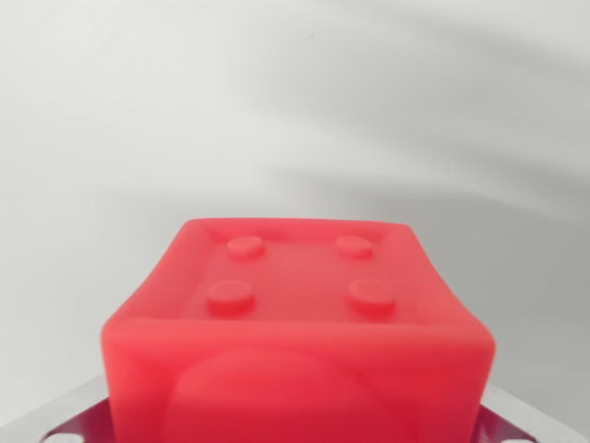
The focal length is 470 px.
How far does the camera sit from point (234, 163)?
193mm

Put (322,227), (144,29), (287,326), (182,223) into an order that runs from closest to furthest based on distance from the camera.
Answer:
1. (287,326)
2. (322,227)
3. (144,29)
4. (182,223)

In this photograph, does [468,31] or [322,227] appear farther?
[468,31]

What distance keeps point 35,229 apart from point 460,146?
18.2 centimetres

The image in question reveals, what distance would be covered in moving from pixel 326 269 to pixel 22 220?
16.7 centimetres

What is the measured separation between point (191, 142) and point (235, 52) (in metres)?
0.04

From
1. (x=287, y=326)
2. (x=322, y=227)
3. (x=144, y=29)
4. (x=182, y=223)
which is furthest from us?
(x=182, y=223)

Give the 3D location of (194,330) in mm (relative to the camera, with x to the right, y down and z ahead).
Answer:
(-15, 15, 67)

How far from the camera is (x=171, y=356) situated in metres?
0.07

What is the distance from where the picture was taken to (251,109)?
0.19m

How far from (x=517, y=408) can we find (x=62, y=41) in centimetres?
19.1

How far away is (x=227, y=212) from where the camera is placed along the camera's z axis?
7.82 inches

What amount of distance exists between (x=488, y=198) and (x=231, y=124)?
0.11 metres

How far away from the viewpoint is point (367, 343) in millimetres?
68

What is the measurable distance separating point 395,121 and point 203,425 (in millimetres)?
146

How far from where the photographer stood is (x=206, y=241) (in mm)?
98

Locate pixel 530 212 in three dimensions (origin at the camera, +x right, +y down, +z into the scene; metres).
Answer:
(0.097, -0.004, 0.199)

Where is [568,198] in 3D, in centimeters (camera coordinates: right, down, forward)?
(11.2, -1.0, 19.7)

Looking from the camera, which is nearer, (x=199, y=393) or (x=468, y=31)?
(x=199, y=393)

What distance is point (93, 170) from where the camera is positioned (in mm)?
194

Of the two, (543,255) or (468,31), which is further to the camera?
(543,255)

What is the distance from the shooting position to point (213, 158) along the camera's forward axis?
0.19 metres

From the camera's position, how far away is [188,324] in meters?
0.07
